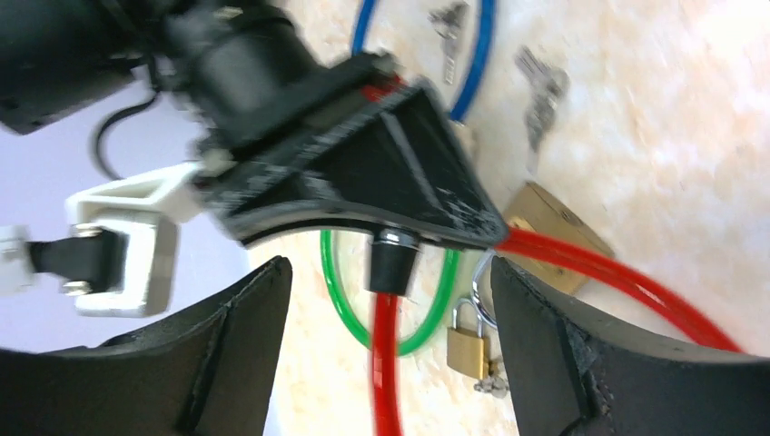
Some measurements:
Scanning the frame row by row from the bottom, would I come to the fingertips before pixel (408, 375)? no
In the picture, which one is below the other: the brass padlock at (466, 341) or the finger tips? the brass padlock at (466, 341)
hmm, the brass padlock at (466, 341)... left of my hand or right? right
